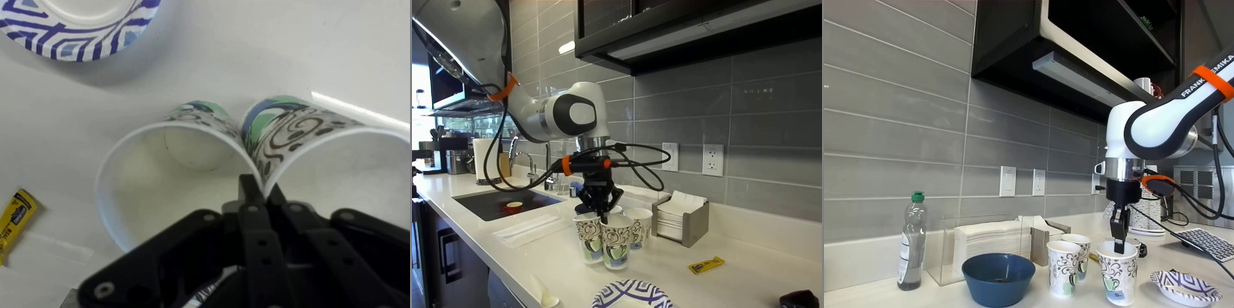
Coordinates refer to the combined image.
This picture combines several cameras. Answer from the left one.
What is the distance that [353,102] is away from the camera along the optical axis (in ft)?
0.856

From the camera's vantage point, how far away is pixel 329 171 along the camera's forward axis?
0.207 m

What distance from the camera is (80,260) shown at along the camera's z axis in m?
0.346

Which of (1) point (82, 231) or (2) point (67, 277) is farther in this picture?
(2) point (67, 277)

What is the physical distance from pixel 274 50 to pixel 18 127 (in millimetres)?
241

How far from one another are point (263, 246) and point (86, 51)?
194 mm

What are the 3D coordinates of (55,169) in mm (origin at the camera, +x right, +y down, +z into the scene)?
(-147, 15, 306)

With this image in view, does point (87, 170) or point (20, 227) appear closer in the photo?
point (87, 170)

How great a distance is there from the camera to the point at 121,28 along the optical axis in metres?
0.220

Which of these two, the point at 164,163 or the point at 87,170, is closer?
the point at 164,163

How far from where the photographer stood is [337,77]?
0.836ft

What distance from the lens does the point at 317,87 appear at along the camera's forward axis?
259 mm

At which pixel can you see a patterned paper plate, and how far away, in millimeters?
[98,40], 227 millimeters

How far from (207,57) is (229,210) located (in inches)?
6.15

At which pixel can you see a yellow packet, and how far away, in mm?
[7, 228], 328 mm

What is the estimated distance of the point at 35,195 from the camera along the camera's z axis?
319 millimetres

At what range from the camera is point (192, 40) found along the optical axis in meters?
0.253

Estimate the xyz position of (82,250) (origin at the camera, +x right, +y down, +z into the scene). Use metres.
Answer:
(-0.133, 0.105, 0.341)

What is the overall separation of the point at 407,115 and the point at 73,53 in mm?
269
